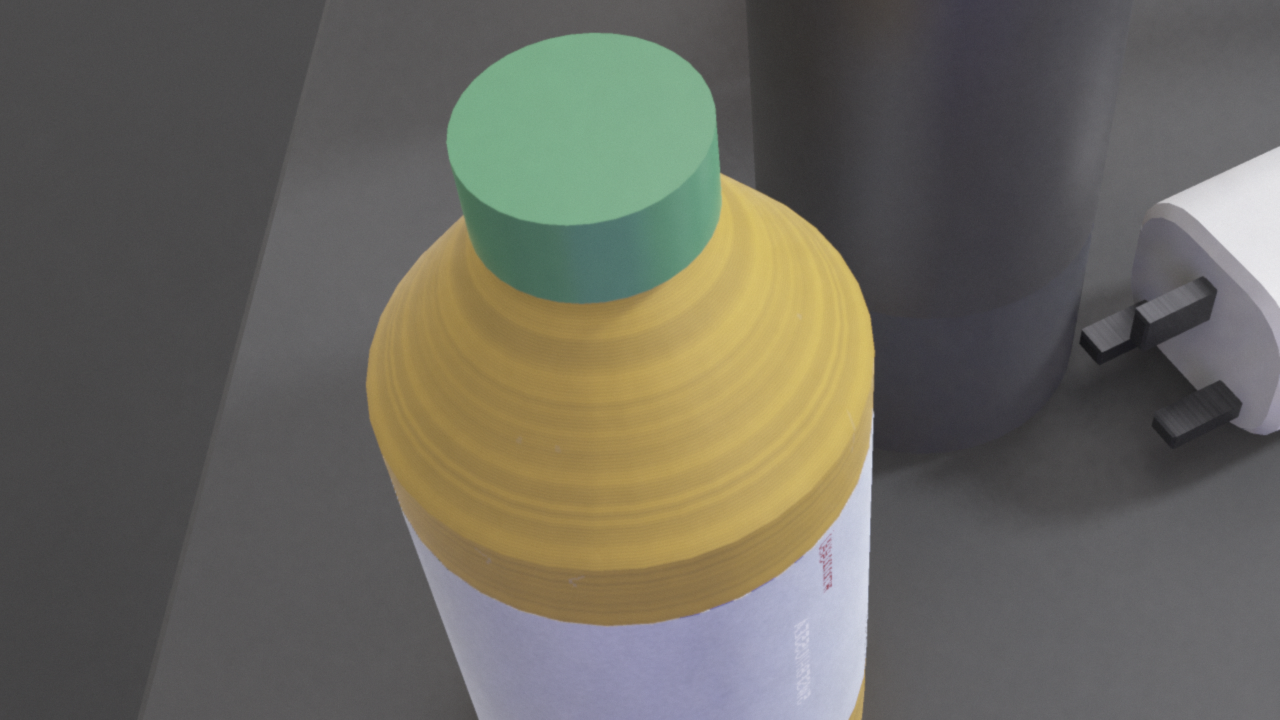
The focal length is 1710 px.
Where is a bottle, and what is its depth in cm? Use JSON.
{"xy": [629, 409], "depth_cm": 19.6}
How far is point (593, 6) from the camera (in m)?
0.404
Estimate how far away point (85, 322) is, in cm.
154.7
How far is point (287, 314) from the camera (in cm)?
35.3
